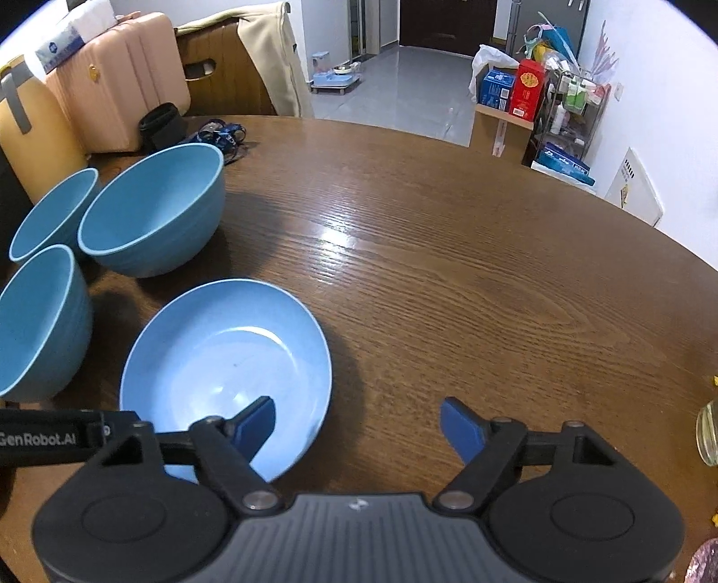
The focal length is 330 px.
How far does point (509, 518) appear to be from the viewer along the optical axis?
0.05m

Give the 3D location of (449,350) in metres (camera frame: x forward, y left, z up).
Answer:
(0.220, -0.060, -0.019)

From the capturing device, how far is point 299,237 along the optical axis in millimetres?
278

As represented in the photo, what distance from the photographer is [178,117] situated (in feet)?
1.21

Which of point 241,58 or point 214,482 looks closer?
point 214,482

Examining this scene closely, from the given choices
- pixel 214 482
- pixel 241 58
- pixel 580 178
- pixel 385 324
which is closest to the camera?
pixel 214 482

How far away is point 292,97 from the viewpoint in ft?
1.70

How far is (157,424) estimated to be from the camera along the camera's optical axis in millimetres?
183

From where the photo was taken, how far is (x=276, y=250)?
271mm

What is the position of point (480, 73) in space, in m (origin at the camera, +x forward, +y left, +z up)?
(1.346, -0.650, 1.353)

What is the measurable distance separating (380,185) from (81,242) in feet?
0.93

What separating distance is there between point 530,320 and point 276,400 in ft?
0.63

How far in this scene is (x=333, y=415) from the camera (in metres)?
0.20

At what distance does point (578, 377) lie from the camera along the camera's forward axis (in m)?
0.20

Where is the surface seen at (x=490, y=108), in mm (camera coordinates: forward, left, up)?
(1262, -616, 1022)

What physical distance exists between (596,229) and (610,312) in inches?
4.51

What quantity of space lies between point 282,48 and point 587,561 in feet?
2.23

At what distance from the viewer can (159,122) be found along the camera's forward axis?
345mm

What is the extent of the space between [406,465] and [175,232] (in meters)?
0.22

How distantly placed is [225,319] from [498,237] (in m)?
0.24

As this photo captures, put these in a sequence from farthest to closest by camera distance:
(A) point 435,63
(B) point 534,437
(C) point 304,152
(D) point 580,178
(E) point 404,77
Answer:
(A) point 435,63 → (E) point 404,77 → (D) point 580,178 → (C) point 304,152 → (B) point 534,437

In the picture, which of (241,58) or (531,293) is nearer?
(531,293)
